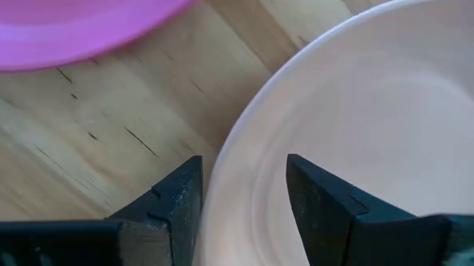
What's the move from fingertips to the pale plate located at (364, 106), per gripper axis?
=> The pale plate located at (364, 106) is 5.9 centimeters right, 1.9 centimeters up and 2.5 centimeters forward.
